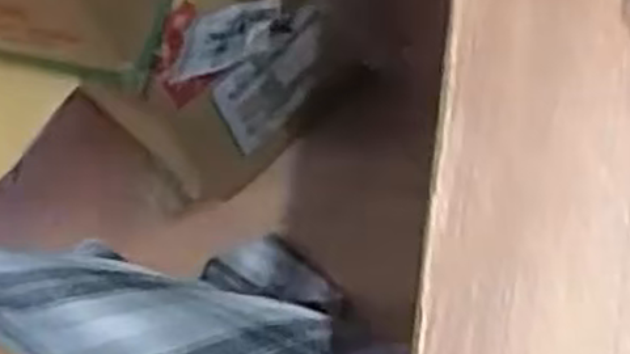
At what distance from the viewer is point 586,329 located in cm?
20.9

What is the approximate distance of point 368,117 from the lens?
3.299ft

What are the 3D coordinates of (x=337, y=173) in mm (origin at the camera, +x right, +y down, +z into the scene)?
(25, -3, 1059)

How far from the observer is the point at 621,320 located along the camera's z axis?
0.209 metres

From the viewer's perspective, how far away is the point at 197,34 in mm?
768

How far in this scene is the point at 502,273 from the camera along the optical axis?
217 millimetres

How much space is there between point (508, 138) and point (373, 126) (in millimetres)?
785

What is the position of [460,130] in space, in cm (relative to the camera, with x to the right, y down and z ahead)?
(3.4, -1.1, 22.9)

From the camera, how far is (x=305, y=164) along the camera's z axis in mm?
1066

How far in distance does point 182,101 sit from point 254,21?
8.6 centimetres

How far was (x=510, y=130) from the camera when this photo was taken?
0.228 metres

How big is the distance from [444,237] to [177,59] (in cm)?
57.8

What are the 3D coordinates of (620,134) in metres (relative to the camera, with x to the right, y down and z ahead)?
(0.071, -0.010, 0.224)

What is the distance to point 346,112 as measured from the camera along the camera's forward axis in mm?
1011

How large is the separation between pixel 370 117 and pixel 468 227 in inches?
31.00

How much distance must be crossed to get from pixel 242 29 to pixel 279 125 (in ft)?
0.547

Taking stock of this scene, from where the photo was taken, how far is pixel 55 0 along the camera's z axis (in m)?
0.603
